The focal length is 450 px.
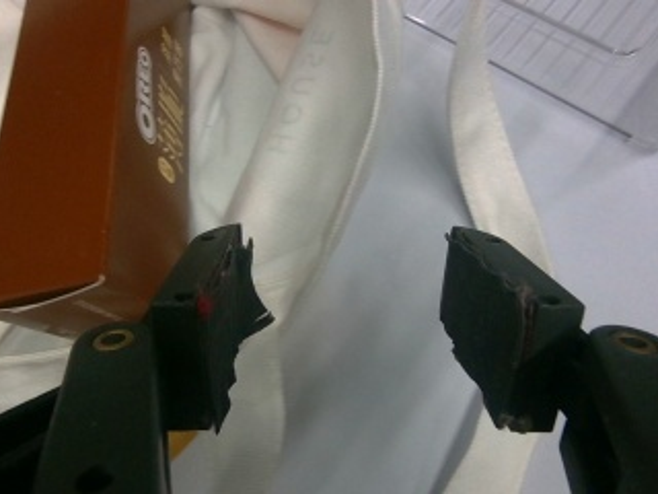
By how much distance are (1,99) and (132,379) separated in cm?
23.1

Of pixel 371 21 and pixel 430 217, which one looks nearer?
pixel 371 21

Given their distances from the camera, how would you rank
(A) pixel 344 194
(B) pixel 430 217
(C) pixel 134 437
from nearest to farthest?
(C) pixel 134 437 → (A) pixel 344 194 → (B) pixel 430 217

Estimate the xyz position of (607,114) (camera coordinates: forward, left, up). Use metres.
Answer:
(0.210, -0.127, 0.061)

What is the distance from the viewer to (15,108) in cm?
14.8

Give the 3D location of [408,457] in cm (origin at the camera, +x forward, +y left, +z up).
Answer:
(16.8, -2.9, -7.9)

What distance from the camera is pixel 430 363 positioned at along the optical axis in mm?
179

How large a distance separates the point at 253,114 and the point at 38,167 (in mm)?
103

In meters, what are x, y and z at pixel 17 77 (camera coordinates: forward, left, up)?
(0.154, 0.113, 0.061)

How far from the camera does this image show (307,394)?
0.178m

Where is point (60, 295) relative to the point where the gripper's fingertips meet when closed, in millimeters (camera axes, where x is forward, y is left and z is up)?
(10, 80, -12)

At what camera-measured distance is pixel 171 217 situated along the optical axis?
0.169 meters

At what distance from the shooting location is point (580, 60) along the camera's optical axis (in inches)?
8.67

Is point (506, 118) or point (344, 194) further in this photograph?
point (506, 118)

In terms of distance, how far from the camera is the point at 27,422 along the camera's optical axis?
0.213 ft

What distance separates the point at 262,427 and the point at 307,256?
0.062 metres

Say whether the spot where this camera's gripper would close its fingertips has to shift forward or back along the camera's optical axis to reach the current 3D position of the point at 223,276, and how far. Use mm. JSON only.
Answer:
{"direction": "back", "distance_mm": 30}

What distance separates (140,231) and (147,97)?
0.054m

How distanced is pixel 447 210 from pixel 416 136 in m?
0.040

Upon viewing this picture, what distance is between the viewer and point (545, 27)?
0.228 meters

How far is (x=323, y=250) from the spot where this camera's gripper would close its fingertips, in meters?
0.053

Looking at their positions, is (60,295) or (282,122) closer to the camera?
(60,295)

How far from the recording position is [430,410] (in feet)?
0.569

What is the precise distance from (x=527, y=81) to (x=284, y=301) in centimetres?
16.0

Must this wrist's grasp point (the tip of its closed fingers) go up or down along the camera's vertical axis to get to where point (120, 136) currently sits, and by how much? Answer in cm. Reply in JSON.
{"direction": "up", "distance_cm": 3.7}

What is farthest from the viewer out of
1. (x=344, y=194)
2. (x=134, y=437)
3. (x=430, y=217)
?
(x=430, y=217)

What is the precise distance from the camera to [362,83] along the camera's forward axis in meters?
0.161
